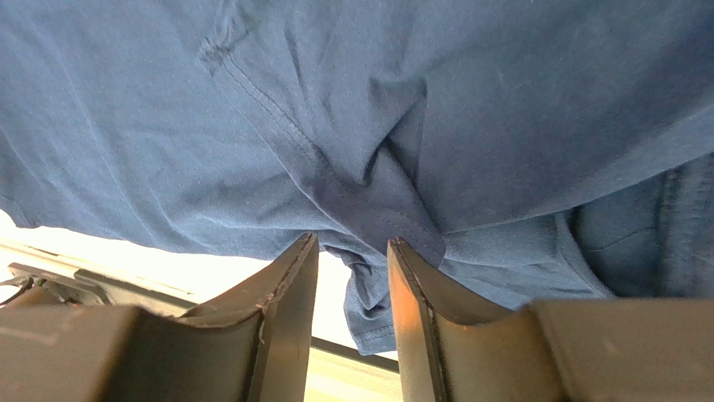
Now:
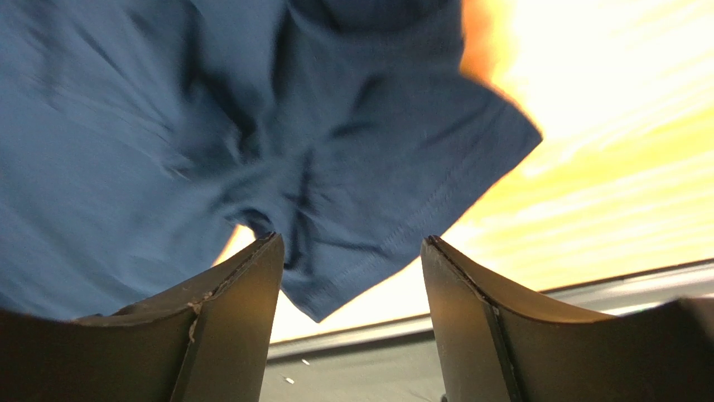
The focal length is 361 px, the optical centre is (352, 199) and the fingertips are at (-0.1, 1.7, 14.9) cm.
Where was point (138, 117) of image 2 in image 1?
[291, 124]
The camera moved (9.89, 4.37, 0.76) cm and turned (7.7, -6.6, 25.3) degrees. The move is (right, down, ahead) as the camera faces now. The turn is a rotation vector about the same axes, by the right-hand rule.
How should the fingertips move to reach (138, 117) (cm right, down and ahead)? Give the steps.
In image 1: (291, 124)
Lens distortion: small
Corrected for the turn = (291, 124) rotated by (-7.7, 6.6, -25.3) degrees = (318, 196)
Shift in x = 318 - 138 = 180 px
Pixels from centre = 318 - 352 = -34 px
Depth = (focal length · move right - pixels from centre · move ahead) / shift = (361 · 9.89 - (-34) · 0.76) / 180 = (3570.29 - (-25.84)) / 180 = 3596.13 / 180 = 20.0 cm
Right of the camera ≈ -12.0 cm
Down from the camera ≈ -4.6 cm
Offset = (right, down, depth) - fingertips = (-12.0, -4.6, 20.0) - (-0.1, 1.7, 14.9) = (-11.9, -6.3, 5.1) cm
Is that point where the fingertips would close? no
